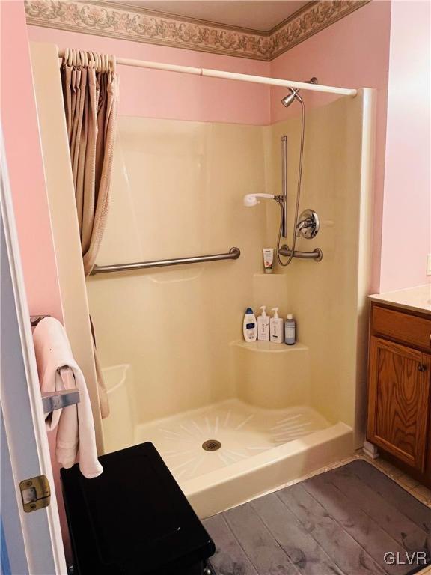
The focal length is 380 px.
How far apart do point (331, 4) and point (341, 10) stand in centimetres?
8

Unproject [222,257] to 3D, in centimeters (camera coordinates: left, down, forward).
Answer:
(-4, -18, 234)

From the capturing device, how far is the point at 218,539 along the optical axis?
1.57 m

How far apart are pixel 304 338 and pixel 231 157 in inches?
46.5

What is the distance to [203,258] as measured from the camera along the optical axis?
2.28 meters

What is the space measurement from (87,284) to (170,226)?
57 cm

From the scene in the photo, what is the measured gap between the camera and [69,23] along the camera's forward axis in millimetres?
1899

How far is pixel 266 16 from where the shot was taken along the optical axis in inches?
85.6

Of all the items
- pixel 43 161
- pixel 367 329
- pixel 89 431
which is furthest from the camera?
pixel 367 329

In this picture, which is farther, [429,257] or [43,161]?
[429,257]

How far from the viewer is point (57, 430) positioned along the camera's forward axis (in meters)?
0.89

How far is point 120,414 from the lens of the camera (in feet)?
6.48

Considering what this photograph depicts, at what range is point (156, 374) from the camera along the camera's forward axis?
2.31m

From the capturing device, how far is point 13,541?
0.62 metres

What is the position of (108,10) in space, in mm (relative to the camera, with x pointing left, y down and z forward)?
(547, -1408, 1960)

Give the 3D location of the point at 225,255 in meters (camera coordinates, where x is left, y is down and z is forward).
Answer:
(-0.06, -0.19, 2.35)

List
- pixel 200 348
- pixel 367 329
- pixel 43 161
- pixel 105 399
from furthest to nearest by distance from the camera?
pixel 200 348
pixel 367 329
pixel 105 399
pixel 43 161

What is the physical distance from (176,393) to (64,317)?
47.2 inches

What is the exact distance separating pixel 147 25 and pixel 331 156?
1.21m

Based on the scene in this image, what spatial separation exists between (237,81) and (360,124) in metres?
0.89

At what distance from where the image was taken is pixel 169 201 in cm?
220

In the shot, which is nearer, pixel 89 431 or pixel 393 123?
pixel 89 431

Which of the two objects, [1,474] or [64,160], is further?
[64,160]
